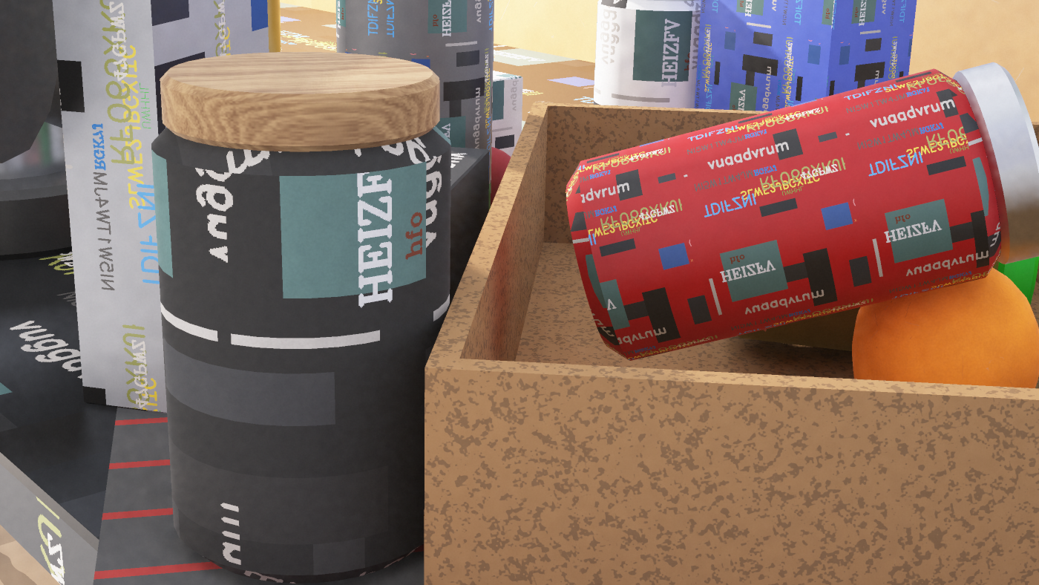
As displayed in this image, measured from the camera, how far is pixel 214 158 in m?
0.357

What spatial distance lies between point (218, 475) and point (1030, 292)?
0.316 meters

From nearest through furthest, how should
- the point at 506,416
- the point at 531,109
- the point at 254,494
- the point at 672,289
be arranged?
the point at 506,416, the point at 254,494, the point at 672,289, the point at 531,109

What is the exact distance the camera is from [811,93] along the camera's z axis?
720 mm

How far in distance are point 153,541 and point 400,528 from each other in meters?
0.078

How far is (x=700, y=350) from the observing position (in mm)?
575

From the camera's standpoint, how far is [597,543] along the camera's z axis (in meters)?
0.361

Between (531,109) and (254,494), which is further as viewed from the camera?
(531,109)

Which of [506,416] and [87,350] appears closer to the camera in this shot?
[506,416]

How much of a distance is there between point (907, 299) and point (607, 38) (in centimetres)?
37.1

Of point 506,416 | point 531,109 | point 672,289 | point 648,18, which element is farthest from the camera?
point 648,18

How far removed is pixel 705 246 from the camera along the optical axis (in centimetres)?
42.8

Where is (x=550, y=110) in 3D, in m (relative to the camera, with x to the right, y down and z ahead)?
(0.016, -0.092, 0.703)

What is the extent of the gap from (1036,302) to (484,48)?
28.5 cm

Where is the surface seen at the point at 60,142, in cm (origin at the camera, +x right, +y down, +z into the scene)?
(-23.6, -7.7, 71.2)

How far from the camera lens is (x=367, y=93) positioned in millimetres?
356

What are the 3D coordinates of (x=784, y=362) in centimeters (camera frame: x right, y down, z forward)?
(10.8, 2.9, 56.4)

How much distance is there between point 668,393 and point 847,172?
114 mm

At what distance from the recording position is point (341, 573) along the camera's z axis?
390 mm

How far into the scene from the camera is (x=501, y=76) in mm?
797

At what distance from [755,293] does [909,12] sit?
367mm

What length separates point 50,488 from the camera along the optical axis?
0.448 metres

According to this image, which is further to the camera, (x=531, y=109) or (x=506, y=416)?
(x=531, y=109)
